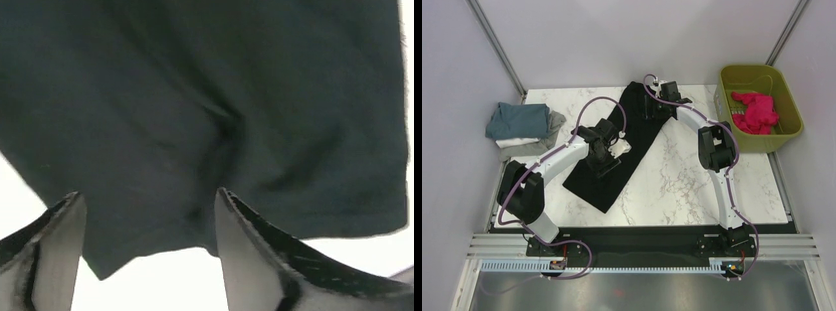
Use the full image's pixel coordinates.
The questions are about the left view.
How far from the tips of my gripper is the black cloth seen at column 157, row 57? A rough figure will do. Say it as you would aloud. eight centimetres
